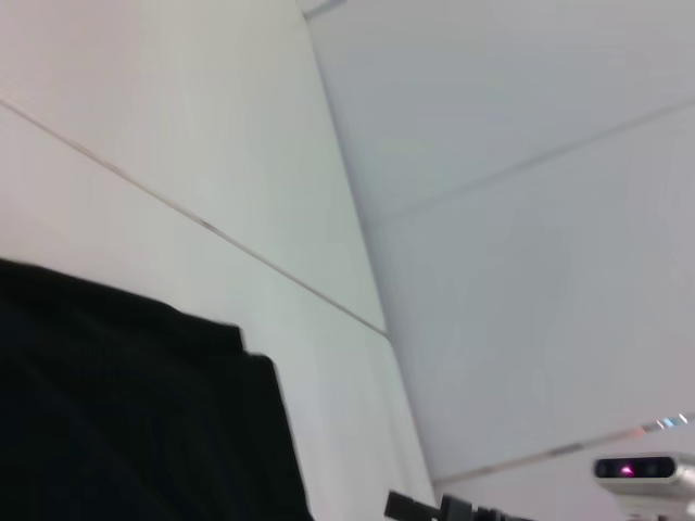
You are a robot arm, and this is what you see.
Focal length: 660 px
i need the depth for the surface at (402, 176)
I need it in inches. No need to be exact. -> 39 inches.
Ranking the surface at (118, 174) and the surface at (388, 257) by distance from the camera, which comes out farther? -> The surface at (388, 257).
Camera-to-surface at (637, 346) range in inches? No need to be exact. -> 32 inches.
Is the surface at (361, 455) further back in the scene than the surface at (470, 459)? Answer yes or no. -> No.
